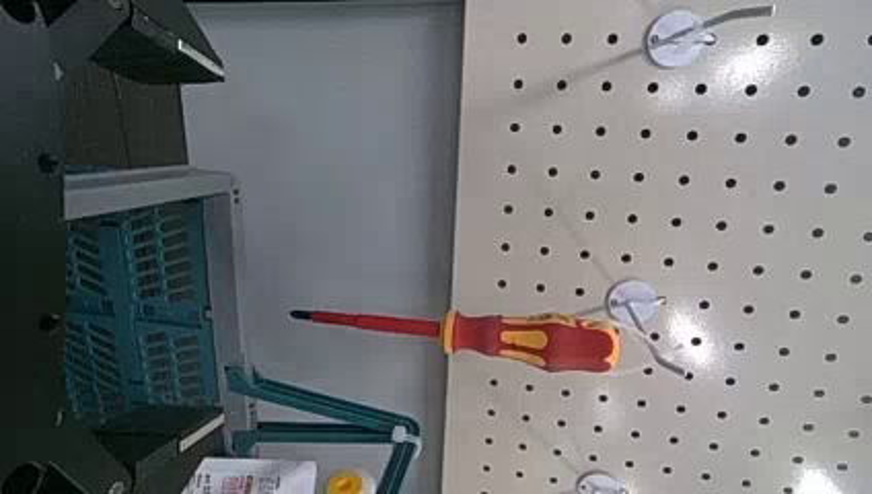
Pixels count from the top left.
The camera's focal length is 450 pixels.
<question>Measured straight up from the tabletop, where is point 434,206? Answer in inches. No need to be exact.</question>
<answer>It's 0 inches up.</answer>
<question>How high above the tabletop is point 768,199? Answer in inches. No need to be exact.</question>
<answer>Its height is 1 inch.</answer>
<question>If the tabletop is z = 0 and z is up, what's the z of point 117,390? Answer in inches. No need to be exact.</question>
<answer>Its height is 6 inches.</answer>
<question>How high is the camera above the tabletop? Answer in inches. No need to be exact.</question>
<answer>The camera is at 14 inches.</answer>
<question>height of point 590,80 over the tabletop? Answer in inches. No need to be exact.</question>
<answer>Its height is 1 inch.</answer>
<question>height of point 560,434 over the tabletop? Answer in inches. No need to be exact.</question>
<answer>Its height is 1 inch.</answer>
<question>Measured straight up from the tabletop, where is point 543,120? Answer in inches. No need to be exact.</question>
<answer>Its height is 1 inch.</answer>
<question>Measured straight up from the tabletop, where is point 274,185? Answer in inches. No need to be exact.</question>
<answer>It's 0 inches up.</answer>
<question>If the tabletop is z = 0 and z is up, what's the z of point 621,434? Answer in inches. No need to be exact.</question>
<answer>Its height is 1 inch.</answer>
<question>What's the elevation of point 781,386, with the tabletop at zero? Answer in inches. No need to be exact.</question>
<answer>It's 1 inch up.</answer>
